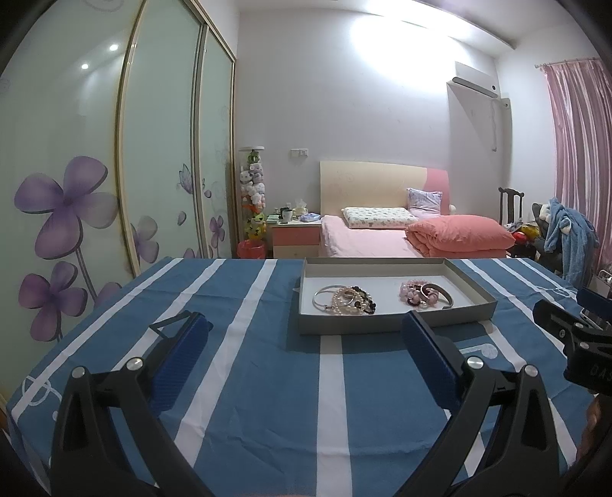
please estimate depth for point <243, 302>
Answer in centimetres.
38.2 centimetres
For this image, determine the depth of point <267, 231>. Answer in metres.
2.274 metres
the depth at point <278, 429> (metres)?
0.168 metres
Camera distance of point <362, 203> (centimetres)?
232.5 centimetres
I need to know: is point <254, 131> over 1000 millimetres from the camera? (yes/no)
yes
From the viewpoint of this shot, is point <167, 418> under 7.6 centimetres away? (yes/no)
no
